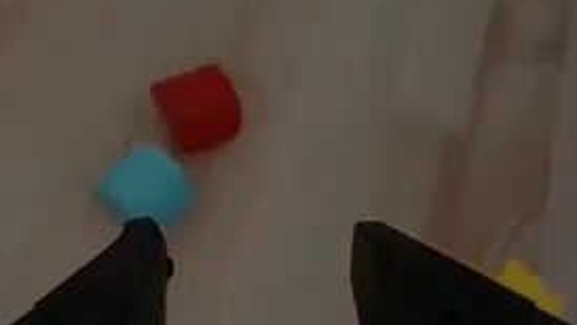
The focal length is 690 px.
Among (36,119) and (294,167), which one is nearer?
(36,119)

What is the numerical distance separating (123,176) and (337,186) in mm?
106

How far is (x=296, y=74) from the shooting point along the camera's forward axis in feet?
1.172

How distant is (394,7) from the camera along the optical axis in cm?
39.8

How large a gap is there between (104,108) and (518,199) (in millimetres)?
214

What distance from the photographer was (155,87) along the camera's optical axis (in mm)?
316

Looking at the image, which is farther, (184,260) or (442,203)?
(442,203)

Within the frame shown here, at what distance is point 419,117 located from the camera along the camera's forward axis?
370 millimetres

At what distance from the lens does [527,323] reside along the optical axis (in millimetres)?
76

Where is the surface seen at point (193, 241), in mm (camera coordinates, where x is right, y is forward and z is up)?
(-43, 301, -35)

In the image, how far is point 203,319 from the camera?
0.288 metres

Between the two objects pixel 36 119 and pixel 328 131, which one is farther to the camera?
pixel 328 131

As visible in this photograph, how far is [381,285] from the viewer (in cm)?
9.6

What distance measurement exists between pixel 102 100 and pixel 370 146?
5.33 inches

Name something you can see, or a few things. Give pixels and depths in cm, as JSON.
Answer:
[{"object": "red block", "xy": [199, 106], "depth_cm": 30.8}, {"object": "light blue block", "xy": [144, 184], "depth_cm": 28.5}]

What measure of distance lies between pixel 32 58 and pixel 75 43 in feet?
0.073

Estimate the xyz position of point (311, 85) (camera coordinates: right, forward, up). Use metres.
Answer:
(0.011, 0.358, 0.040)

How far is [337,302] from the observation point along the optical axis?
0.311 m
